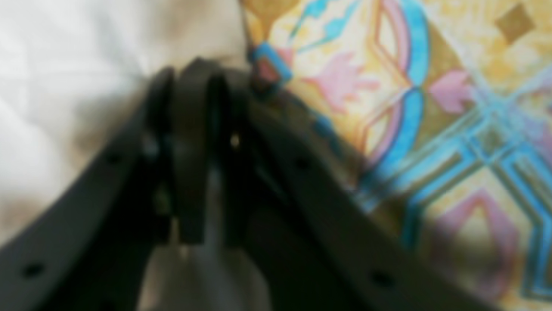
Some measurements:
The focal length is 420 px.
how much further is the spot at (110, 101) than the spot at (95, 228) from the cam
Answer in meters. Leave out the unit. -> 0.046
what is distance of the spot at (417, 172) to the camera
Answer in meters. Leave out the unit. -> 0.122
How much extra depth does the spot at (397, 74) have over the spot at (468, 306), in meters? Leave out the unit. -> 0.058
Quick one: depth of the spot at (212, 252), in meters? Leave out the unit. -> 0.114
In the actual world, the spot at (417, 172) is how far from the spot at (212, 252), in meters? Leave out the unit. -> 0.060
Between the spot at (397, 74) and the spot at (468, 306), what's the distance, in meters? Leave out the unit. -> 0.071
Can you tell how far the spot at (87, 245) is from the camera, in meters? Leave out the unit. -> 0.059
